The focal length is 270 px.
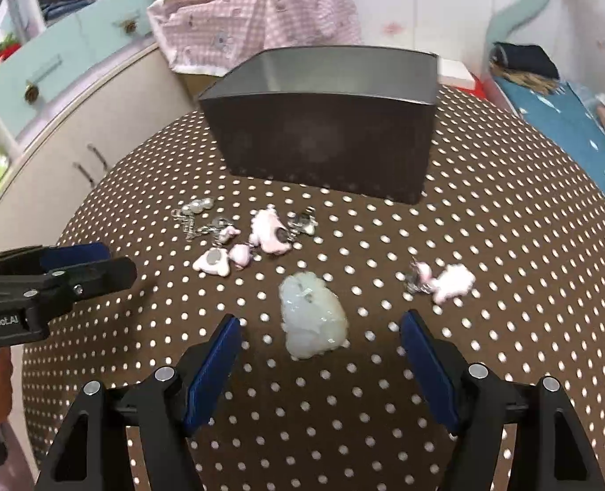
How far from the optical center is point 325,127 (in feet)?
0.442

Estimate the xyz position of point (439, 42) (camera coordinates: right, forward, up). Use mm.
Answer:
(686, 992, 1059)

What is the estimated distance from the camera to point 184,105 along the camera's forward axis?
904 millimetres

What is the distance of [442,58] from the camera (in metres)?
1.058

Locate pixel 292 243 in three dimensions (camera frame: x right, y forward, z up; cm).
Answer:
(-0.6, 15.6, 0.1)

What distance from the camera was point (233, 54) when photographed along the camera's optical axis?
664 mm

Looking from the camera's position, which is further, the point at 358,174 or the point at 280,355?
the point at 358,174

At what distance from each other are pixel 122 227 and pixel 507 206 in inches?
11.65

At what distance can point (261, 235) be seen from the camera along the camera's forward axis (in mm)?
150

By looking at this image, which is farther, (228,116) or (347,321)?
(228,116)

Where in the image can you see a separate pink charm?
(449,282)

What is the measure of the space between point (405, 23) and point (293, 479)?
1.601m

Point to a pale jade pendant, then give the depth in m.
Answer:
(312, 315), 0.122 m

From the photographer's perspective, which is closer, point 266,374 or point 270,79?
point 266,374

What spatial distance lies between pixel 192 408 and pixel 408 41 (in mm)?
1596

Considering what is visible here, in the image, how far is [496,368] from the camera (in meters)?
0.095

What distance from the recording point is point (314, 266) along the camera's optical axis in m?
0.145

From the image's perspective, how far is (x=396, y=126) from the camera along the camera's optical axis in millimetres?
117

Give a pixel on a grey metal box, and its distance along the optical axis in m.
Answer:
[327, 134], 0.138 m

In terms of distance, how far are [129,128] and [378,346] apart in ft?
3.082
